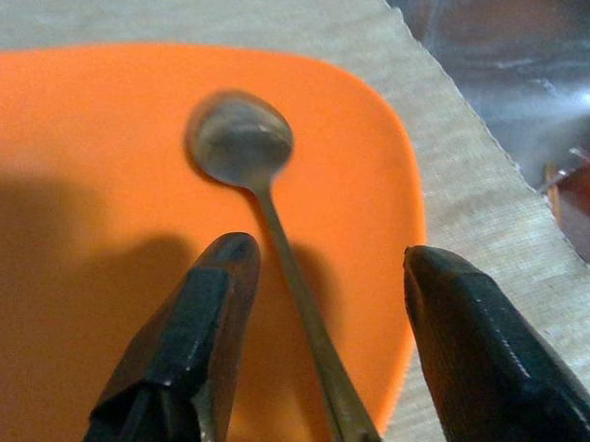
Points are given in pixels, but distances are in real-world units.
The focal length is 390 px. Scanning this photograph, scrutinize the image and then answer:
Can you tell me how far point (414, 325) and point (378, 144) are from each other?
104 millimetres

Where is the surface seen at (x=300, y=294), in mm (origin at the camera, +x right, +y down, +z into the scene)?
(2, 26, 137)

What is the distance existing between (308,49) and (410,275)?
0.183 m

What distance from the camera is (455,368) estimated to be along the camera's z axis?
0.072 meters

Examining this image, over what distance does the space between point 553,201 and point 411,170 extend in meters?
0.374

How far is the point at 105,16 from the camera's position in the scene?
0.246 metres

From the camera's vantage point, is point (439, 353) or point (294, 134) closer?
point (439, 353)

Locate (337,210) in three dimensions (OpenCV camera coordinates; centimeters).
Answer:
(1.7, -0.4, 15.8)

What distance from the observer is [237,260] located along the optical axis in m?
0.085

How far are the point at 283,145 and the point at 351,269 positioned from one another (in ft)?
0.208

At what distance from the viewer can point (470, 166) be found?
18.5 cm

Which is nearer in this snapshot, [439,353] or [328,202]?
[439,353]

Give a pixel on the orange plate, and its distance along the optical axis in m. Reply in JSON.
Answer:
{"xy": [103, 184], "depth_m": 0.166}

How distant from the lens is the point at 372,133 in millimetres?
183

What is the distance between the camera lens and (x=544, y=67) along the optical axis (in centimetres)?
49.0

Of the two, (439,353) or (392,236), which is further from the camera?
(392,236)

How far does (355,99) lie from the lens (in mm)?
196

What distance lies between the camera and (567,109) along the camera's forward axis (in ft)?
1.629
